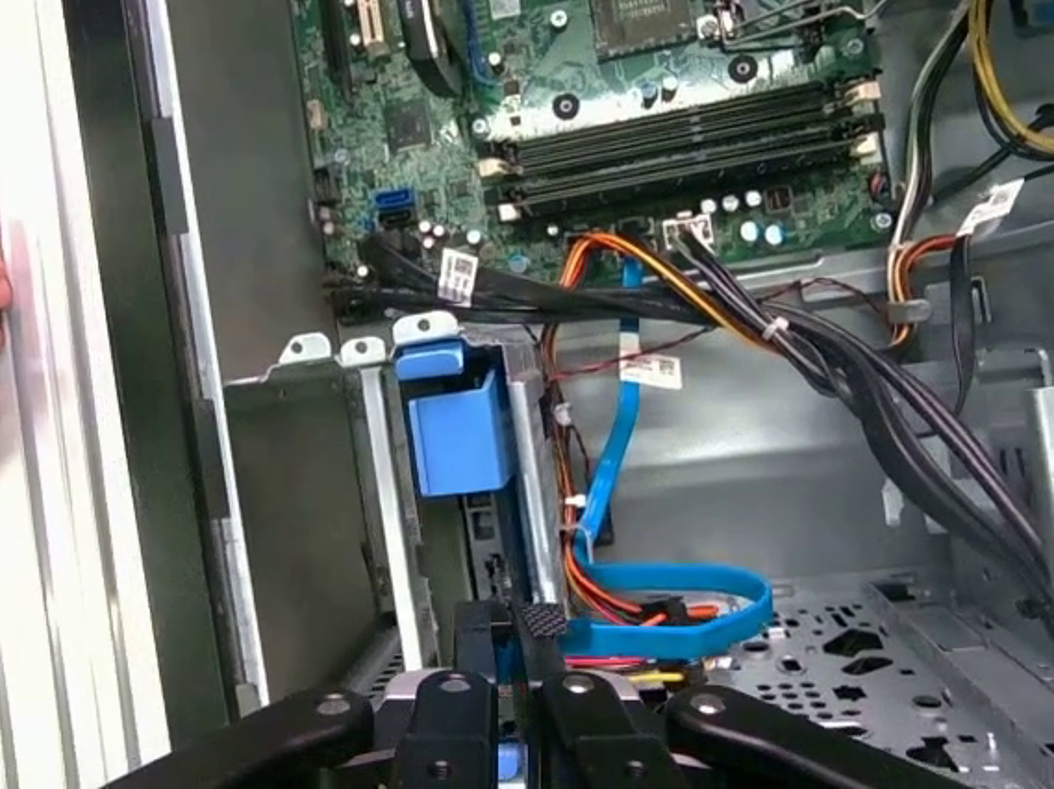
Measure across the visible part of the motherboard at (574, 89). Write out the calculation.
Physical size ≈ 24.7 cm
Endpoints: (304, 89), (877, 89)
Size in pixels = 877 - 304 = 573 px
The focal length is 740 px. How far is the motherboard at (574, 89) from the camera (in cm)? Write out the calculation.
Distance = focal length × physical size / size in pixels = 740 × 24.7 / 573 = 31.9 cm
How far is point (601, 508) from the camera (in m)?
0.27
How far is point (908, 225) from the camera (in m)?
0.29
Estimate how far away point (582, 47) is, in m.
0.32
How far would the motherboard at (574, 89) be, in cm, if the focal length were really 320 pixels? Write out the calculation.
Distance = focal length × physical size / size in pixels = 320 × 24.7 / 573 = 13.8 cm
